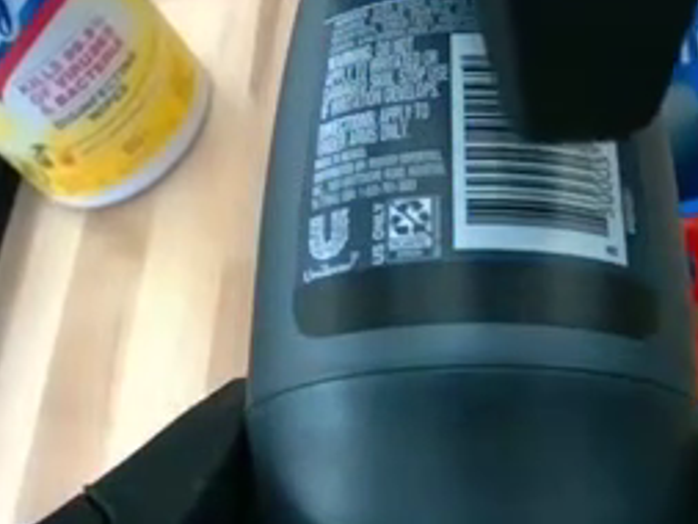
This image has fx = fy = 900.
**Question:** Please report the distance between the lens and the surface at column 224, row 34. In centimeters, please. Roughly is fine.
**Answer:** 49 cm

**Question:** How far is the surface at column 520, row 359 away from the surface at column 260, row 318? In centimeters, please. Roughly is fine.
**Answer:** 3 cm

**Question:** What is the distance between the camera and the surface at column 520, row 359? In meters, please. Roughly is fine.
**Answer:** 0.08 m

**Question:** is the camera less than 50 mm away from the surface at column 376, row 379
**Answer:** no

